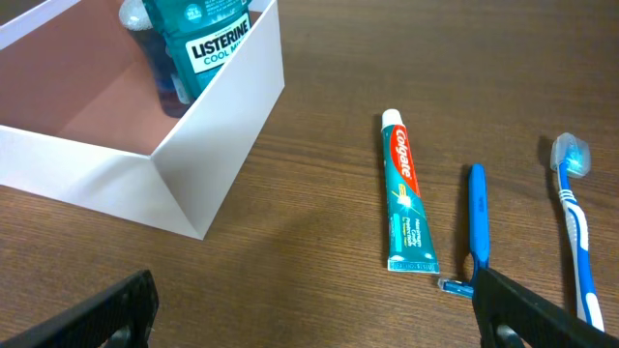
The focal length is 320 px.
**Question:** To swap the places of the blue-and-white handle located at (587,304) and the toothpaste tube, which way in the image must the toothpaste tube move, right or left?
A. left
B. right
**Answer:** B

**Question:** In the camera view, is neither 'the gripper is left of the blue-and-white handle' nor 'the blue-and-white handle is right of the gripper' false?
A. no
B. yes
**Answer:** B

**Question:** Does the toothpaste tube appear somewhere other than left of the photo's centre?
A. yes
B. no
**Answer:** A

